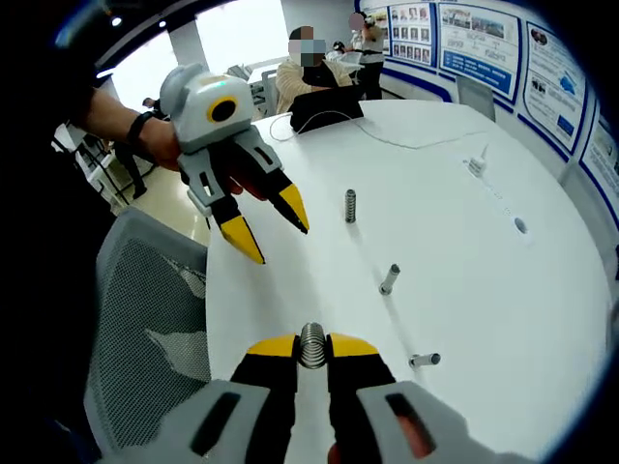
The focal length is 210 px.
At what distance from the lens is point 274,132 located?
54.0cm

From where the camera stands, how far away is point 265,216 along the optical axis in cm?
33.9

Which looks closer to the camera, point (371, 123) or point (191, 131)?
point (191, 131)

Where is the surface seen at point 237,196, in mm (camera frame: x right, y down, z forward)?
(-153, -86, 382)

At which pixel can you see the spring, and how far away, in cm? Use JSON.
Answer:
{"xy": [310, 339], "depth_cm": 10.8}

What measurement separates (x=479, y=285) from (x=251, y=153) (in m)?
0.336

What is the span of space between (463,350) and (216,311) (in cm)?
33.3

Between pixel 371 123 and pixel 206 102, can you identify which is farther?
pixel 371 123

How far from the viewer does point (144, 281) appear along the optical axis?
21.9 cm

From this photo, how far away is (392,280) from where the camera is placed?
20.4 cm

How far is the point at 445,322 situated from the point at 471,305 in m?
0.050

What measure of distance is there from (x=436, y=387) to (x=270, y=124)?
76.3cm

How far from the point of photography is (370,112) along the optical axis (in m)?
0.564

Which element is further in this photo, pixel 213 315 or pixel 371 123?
pixel 371 123

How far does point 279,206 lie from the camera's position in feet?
0.637

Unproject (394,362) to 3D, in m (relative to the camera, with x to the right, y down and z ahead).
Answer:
(0.091, 0.139, 0.186)

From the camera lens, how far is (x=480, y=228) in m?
0.266

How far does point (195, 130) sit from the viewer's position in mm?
131
